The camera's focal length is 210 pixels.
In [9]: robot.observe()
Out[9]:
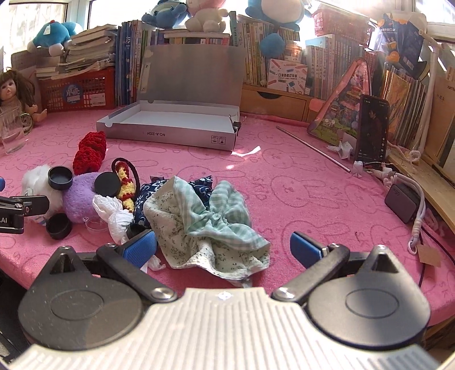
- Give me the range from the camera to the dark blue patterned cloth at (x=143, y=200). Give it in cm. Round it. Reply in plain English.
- Looks like 21 centimetres.
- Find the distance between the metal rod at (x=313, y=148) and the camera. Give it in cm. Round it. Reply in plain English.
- Its depth is about 46 centimetres.
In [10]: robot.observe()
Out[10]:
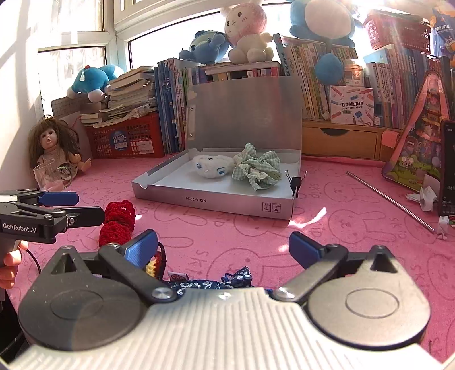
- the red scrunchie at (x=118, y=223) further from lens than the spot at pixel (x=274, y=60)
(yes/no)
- no
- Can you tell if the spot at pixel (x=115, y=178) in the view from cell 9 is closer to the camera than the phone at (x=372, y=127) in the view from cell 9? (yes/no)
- yes
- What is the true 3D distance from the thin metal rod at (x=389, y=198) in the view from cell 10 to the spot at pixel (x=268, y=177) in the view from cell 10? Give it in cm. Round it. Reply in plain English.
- They're about 23 centimetres apart.
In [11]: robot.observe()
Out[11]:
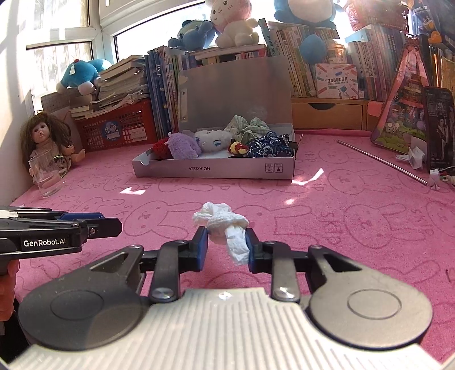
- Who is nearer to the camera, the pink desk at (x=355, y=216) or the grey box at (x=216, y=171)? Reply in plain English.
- I'd say the pink desk.
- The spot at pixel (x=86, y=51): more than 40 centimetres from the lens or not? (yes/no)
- yes
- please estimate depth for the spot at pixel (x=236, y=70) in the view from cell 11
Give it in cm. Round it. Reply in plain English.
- Estimated at 52 centimetres.
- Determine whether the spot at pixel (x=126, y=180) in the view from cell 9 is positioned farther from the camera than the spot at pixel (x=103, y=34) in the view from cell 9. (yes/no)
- no
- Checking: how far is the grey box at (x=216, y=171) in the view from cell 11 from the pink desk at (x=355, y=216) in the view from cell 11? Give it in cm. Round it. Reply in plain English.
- 22 centimetres
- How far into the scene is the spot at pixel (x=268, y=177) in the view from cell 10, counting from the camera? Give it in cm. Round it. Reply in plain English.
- 36 centimetres from the camera.
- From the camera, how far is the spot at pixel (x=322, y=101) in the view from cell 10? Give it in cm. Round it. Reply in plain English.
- Its depth is about 51 centimetres.
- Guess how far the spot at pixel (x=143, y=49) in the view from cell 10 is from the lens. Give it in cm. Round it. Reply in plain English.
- Around 78 centimetres.
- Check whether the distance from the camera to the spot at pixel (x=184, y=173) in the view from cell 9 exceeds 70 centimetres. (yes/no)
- no
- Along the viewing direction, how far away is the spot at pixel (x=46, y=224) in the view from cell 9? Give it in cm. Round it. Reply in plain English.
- Depth: 18 centimetres.
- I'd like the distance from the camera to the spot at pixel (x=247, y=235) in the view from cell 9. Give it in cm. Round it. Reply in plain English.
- Somewhere near 17 centimetres.
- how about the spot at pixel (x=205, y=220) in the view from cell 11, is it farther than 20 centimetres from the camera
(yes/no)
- no
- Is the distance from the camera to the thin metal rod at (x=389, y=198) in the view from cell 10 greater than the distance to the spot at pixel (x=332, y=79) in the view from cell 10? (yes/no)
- no
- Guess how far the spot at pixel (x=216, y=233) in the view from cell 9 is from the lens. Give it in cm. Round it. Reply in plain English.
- Maybe 16 centimetres.
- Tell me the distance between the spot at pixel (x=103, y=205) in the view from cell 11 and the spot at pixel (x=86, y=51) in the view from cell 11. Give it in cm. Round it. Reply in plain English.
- Around 87 centimetres, point to point.
